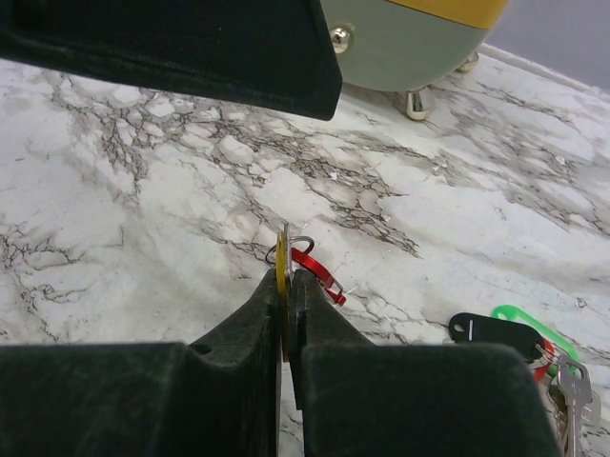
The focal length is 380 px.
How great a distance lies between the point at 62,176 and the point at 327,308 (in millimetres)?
263

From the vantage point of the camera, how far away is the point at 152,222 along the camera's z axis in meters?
0.25

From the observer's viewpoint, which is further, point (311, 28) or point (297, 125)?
point (297, 125)

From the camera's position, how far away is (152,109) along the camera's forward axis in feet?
1.11

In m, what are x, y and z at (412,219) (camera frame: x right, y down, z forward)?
(0.075, -0.008, 0.269)

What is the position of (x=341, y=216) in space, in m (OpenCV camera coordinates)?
(0.025, -0.010, 0.267)

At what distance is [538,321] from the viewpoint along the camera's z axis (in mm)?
217

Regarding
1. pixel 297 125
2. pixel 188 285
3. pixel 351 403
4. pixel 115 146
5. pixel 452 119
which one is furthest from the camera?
pixel 452 119

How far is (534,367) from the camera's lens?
19.7 cm

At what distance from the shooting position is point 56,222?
0.813 ft

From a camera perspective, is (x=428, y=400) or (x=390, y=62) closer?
(x=428, y=400)

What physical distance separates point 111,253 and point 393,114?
0.27 metres

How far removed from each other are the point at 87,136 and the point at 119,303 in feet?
0.55

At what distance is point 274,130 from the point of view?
1.070 feet

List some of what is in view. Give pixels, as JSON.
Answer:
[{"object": "small wire ring", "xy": [300, 243]}, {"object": "red clip", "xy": [321, 271]}, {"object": "yellow key", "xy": [283, 249]}]

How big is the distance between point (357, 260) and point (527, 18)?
1.351 feet

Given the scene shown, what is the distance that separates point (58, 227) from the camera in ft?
0.80

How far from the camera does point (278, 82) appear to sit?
0.09m
